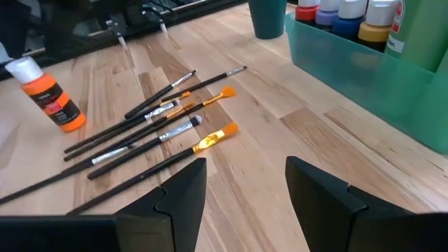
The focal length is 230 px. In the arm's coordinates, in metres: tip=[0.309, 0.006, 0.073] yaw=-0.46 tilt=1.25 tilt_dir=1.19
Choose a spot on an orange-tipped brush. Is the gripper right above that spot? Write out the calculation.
Orange-tipped brush: at (217, 136)
Where the gripper would land: (270, 240)
Error right in the picture ≈ -0.039 m
Error up in the picture ≈ 0.109 m
Picture right, in the arm's axes = (cos(yaw), sin(yaw)) = (cos(-0.46), sin(-0.46)) = (0.896, -0.444)
Picture up, in the arm's axes = (-sin(yaw), cos(yaw)) = (0.444, 0.896)
Move = error right * picture right + error up * picture up = -0.039 * (0.896, -0.444) + 0.109 * (0.444, 0.896) = (0.013, 0.115) m
Target = tip + move = (0.309, 0.006) + (0.013, 0.115) = (0.322, 0.121) m
Distance to move = sqrt(0.013^2 + 0.115^2) = 0.116 m
Lined up (within 0.02 m)? 0.116 >= 0.02, so no
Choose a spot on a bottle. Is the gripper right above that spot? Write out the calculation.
Bottle: at (40, 87)
Where the gripper would land: (270, 240)
Error right in the picture ≈ -0.242 m
Error up in the picture ≈ 0.165 m
Picture right, in the arm's axes = (cos(yaw), sin(yaw)) = (cos(-0.46), sin(-0.46)) = (0.896, -0.444)
Picture up, in the arm's axes = (-sin(yaw), cos(yaw)) = (0.444, 0.896)
Move = error right * picture right + error up * picture up = -0.242 * (0.896, -0.444) + 0.165 * (0.444, 0.896) = (-0.144, 0.255) m
Target = tip + move = (0.309, 0.006) + (-0.144, 0.255) = (0.165, 0.261) m
Distance to move = sqrt((-0.144)^2 + 0.255^2) = 0.293 m
Lined up (within 0.02 m)? 0.293 >= 0.02, so no
